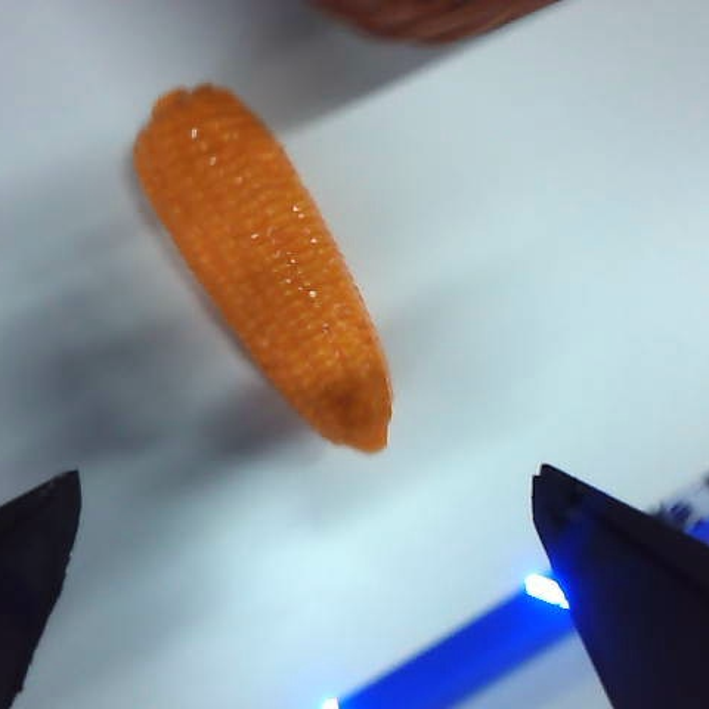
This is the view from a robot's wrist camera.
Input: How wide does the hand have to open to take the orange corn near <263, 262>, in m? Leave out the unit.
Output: 0.045
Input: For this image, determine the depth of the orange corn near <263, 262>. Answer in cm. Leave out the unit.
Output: 21.4
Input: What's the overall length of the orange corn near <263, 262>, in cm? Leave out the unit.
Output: 14.1
